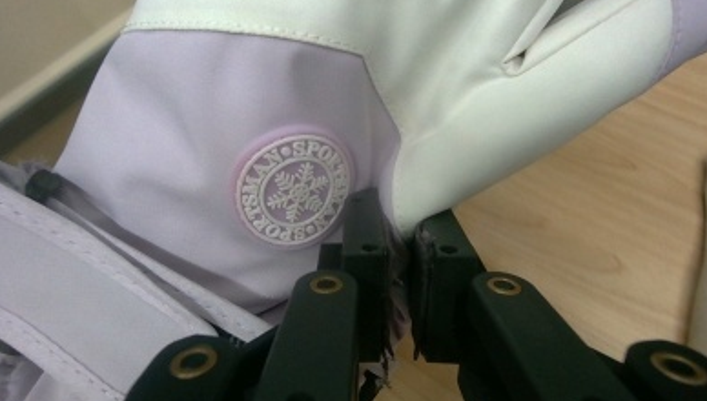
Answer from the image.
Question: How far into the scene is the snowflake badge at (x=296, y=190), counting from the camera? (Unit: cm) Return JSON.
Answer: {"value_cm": 8.7}

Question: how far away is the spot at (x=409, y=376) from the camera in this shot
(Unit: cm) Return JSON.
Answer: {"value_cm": 19.0}

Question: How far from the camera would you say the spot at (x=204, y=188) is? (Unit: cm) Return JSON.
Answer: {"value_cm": 8.0}

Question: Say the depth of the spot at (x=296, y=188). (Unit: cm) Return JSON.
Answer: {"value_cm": 8.7}

